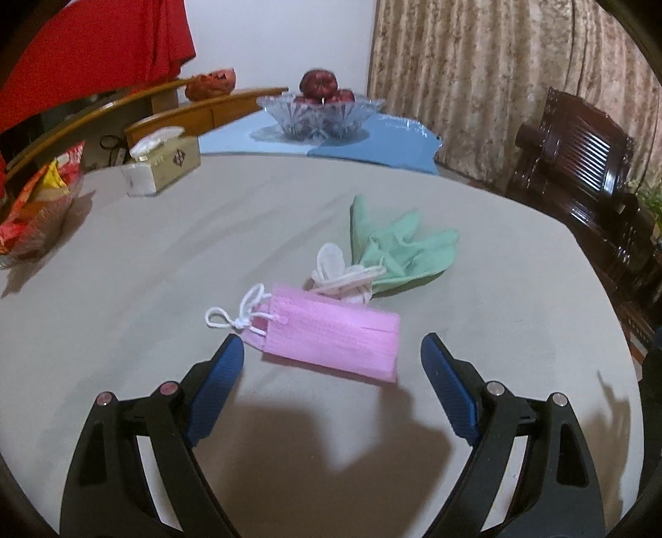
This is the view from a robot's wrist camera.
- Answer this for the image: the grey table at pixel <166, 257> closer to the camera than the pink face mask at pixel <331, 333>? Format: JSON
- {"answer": false}
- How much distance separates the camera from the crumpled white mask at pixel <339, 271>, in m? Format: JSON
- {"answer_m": 0.146}
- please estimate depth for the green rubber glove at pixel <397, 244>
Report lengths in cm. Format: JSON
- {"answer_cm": 19.7}
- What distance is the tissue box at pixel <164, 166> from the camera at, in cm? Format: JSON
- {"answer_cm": 29.0}
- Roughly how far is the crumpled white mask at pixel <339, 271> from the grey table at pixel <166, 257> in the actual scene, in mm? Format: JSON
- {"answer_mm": 168}
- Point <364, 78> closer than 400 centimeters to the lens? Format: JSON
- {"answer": true}
